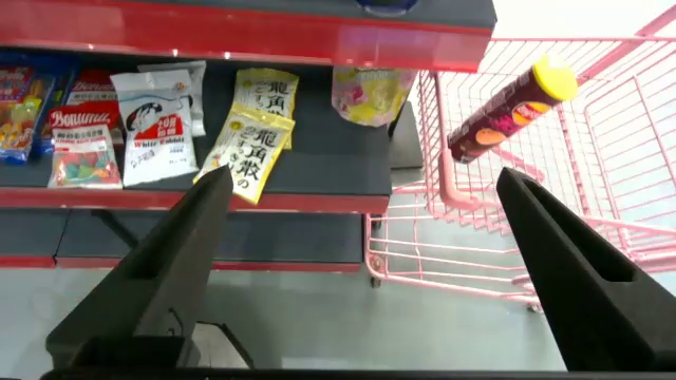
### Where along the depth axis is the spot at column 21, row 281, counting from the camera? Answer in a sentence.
Measured from the camera, the spot at column 21, row 281 is 103.1 centimeters away.

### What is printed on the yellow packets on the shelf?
Large dark East Asian characters

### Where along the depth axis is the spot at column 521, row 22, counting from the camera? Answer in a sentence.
The estimated depth of the spot at column 521, row 22 from the camera is 177.4 centimeters.

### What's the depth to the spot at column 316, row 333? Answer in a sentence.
Relative to the camera, the spot at column 316, row 333 sits at a depth of 105.5 centimeters.

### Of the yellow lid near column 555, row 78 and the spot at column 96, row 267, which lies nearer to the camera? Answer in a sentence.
Out of the yellow lid near column 555, row 78 and the spot at column 96, row 267, closest to the camera is the yellow lid near column 555, row 78.

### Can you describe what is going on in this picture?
A gripper with two dark fingers is held over a pale floor, in front of shelves with bags of sweets and other packets. To the right is a wire shopping cart with a tall container in it.

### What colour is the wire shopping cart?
The shopping cart is pink.

